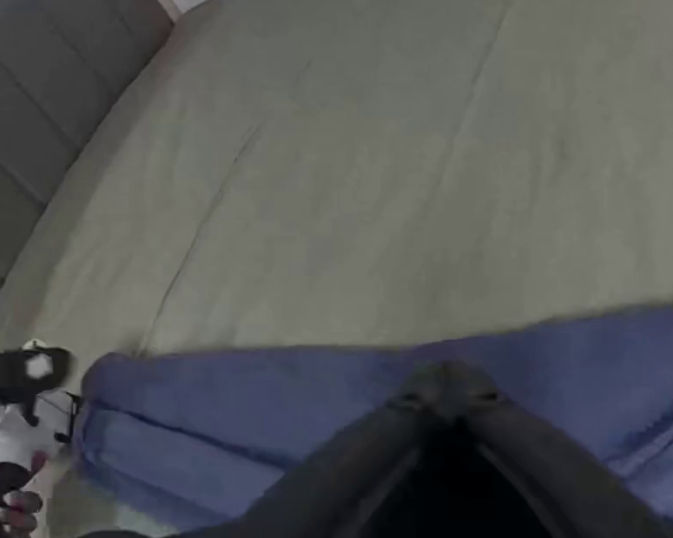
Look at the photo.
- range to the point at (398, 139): 45.4 centimetres
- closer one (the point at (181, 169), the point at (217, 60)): The point at (181, 169)
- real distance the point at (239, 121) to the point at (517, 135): 39.3 centimetres
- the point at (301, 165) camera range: 51.0 centimetres
